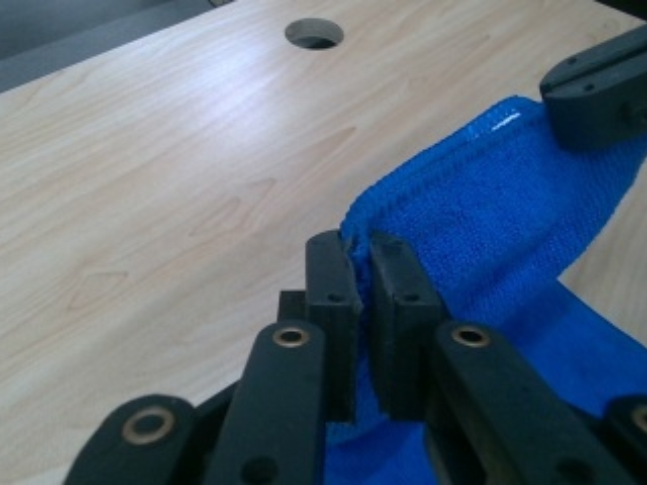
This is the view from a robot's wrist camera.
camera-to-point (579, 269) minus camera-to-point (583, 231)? 93mm
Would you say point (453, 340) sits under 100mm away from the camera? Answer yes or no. yes
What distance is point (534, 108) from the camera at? 138mm
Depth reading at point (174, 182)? 259mm
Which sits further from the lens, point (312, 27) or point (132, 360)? point (312, 27)
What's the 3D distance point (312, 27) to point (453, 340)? 364mm
